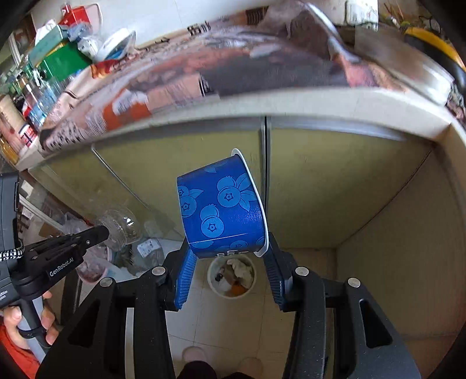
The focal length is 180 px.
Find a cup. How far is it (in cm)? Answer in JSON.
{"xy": [220, 205], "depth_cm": 8.7}
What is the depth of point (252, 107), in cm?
16.0
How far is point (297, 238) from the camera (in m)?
0.533
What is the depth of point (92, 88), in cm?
32.0
